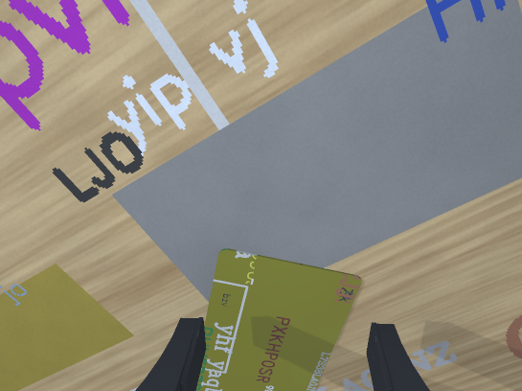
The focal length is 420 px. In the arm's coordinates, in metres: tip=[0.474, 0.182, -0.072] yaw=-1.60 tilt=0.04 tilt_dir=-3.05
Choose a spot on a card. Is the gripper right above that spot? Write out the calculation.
Card: pixel (271, 331)
Where the gripper would land: (287, 306)
Error right in the picture ≈ -0.006 m
Error up in the picture ≈ -0.013 m
Picture right, in the arm's axes = (cos(yaw), sin(yaw)) = (cos(-1.60), sin(-1.60)) = (-0.029, -1.000)
Picture up, in the arm's axes = (-sin(yaw), cos(yaw)) = (1.000, -0.029)
Move = error right × picture right + error up × picture up = -0.006 × (-0.029, -1.000) + (-0.013) × (1.000, -0.029) = (-0.013, 0.006) m
Goal = tip + move = (0.474, 0.182) + (-0.013, 0.006) = (0.461, 0.188) m
Distance to move = √((-0.013)² + 0.006²) = 0.014 m
Lined up (within 0.02 m)? 0.014 < 0.02, so yes
